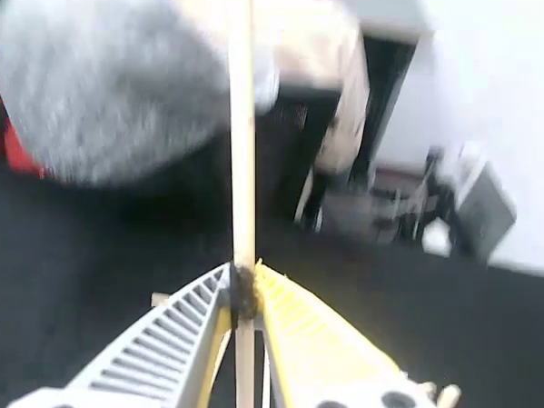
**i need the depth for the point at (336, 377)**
8.3 centimeters.

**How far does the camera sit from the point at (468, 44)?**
129.4 centimeters.

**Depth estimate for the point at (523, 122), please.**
110.1 centimeters.

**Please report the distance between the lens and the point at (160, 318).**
9.7 centimeters.

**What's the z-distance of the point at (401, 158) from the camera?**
151.7 centimeters.

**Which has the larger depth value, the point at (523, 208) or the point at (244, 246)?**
The point at (523, 208).

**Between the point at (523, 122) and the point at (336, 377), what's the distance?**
123.1 centimeters.

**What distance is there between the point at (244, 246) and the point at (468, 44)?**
141.1 centimeters.

